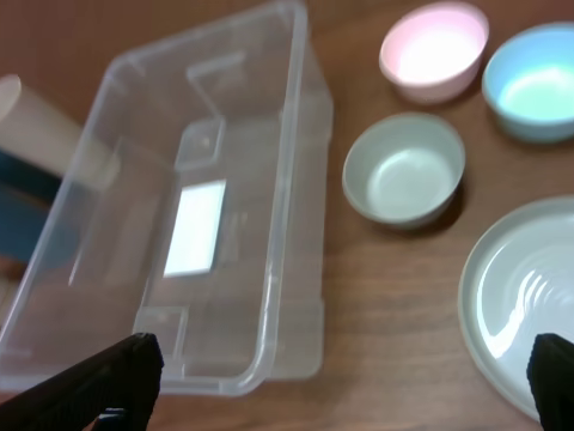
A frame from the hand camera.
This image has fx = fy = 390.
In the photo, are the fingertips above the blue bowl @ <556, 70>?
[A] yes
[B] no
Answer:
[B] no
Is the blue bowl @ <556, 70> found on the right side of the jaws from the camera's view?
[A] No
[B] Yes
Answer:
[B] Yes
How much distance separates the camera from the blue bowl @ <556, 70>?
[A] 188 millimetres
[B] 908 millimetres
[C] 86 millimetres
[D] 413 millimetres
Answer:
[D] 413 millimetres
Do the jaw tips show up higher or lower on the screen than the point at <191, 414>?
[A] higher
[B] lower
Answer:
[A] higher
